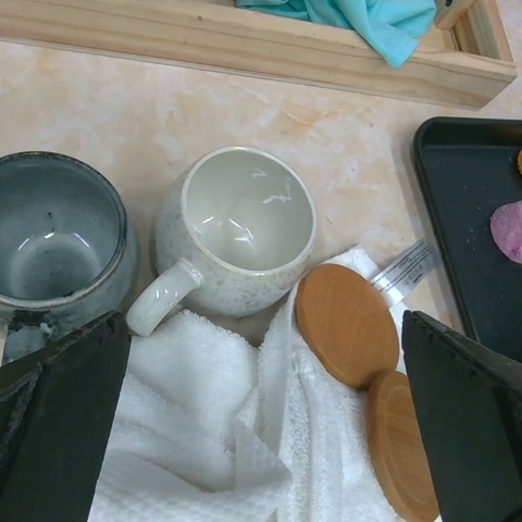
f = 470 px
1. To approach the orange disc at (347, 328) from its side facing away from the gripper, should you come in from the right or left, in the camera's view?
Right.
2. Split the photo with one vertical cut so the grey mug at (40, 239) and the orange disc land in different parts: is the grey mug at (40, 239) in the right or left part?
Left.
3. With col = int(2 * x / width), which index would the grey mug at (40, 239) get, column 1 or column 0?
Column 0.
